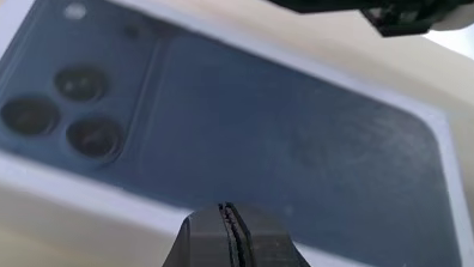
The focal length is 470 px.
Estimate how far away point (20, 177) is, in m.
0.126
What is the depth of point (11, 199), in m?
0.129
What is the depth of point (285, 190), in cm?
14.9
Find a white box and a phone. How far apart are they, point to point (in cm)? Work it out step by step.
White box: at (86, 217), depth ~ 13.0 cm
Phone: at (107, 93), depth ~ 15.2 cm
Offset across the image ~ 3.8 cm
Depth offset = 15.2 - 13.0 = 2.2 cm
Distance = sqrt(offset across the image**2 + depth offset**2) = sqrt(3.8**2 + 2.2**2) = 4.4 cm
